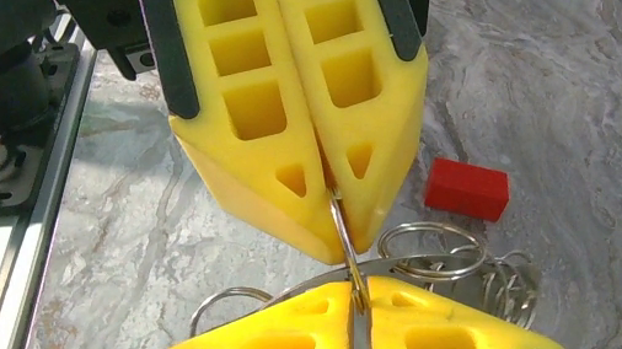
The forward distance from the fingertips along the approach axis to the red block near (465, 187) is 242 mm.
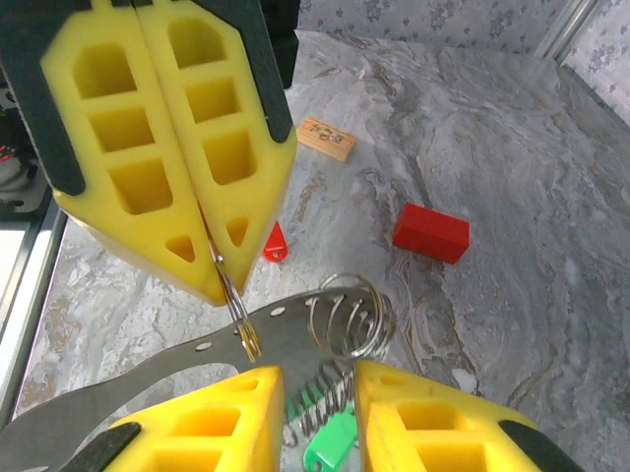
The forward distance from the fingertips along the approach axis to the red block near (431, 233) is 227 mm.
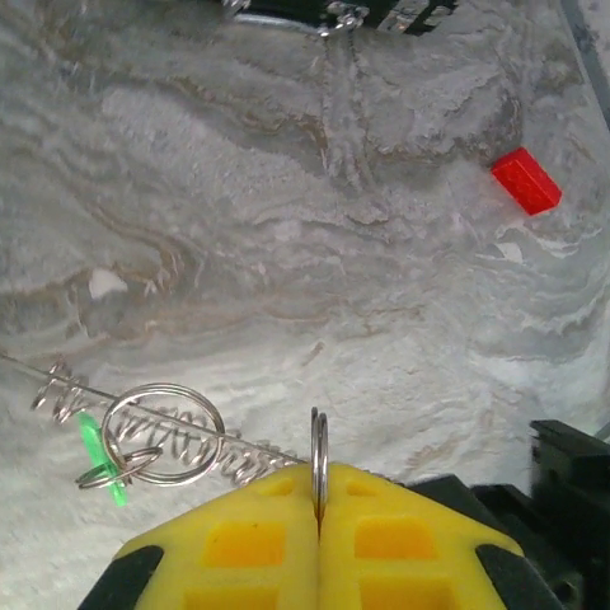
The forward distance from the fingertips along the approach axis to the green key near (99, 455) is 154 mm.
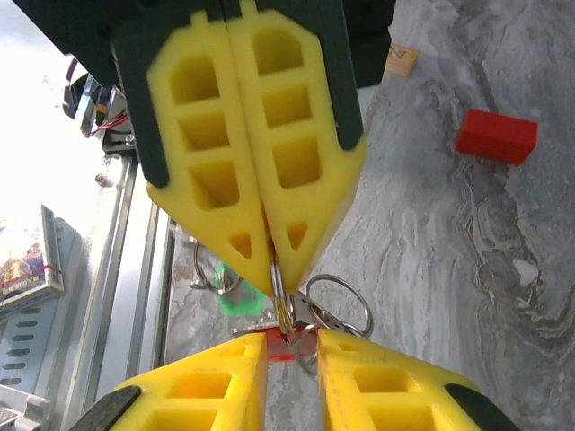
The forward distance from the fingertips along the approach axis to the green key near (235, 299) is 160 mm.
